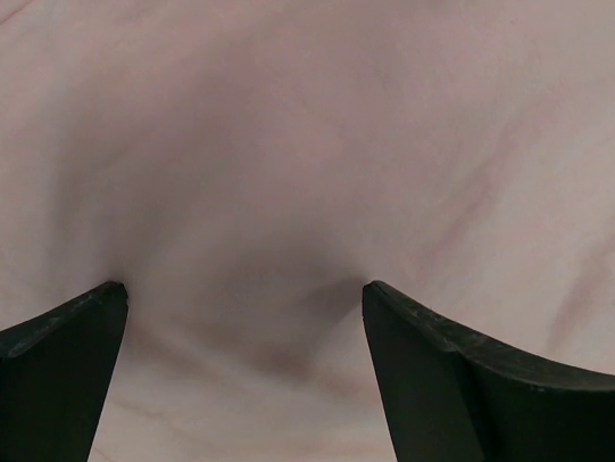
The gripper's remaining advance to be level with the pink cloth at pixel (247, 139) is 27 millimeters.
The horizontal offset in the image from the tool tip to the pink cloth is 3 millimeters to the right.
